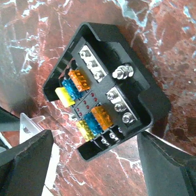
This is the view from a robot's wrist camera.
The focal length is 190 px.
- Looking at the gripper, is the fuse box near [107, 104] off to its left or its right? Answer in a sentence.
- Aligning the TCP with the fuse box near [107, 104] requires a shift to the right.
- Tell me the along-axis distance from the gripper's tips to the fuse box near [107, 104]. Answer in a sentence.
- In the gripper's forward direction, the gap from the tips to the fuse box near [107, 104] measures 1.1 cm.
